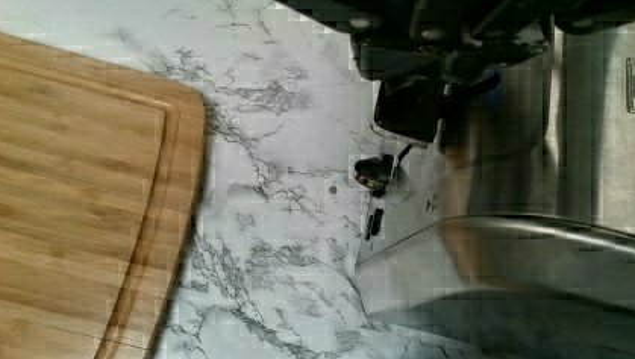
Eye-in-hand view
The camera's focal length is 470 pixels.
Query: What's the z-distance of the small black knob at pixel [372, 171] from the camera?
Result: 27.1 cm.
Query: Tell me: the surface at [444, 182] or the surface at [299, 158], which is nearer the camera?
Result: That's the surface at [444, 182].
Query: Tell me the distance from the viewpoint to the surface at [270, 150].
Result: It's 33.6 cm away.
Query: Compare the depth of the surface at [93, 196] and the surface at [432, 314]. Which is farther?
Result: The surface at [93, 196] is farther.
